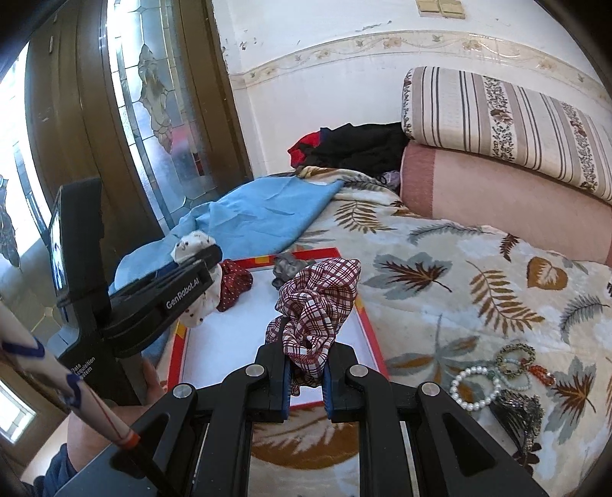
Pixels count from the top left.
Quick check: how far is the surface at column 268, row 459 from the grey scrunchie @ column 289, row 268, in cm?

Roughly 25.1 cm

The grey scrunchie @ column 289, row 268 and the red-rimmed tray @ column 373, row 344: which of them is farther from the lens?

The grey scrunchie

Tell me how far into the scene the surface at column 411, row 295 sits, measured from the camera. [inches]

Roughly 13.4 in

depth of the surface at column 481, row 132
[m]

Roughly 0.354 m

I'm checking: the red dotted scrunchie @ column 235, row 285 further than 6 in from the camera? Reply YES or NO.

YES

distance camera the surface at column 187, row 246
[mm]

Roughly 196 mm

